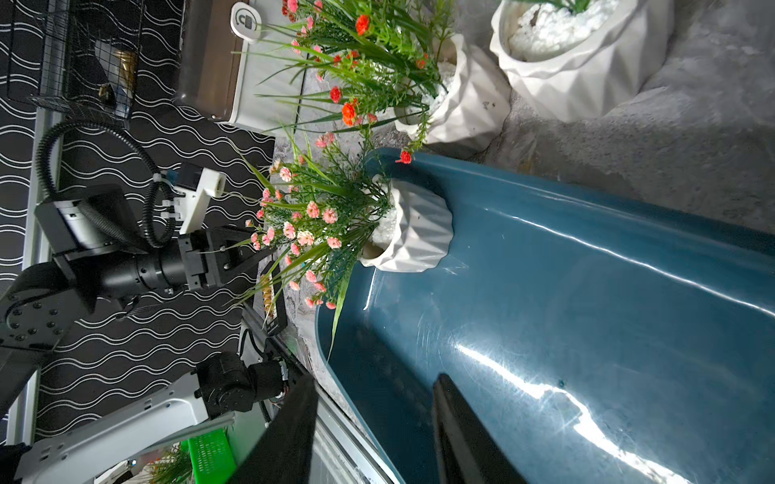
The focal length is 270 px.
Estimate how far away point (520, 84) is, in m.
0.191
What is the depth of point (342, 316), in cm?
37.2
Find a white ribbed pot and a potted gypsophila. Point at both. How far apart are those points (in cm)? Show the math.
White ribbed pot: pixel (418, 247), depth ≈ 26.1 cm
Potted gypsophila: pixel (391, 59), depth ≈ 18.5 cm
Offset across the image ≈ 12.6 cm
Depth offset = 26.1 - 18.5 = 7.6 cm
Total distance = sqrt(offset across the image^2 + depth offset^2) = sqrt(12.6^2 + 7.6^2) = 14.7 cm
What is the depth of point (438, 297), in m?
0.296
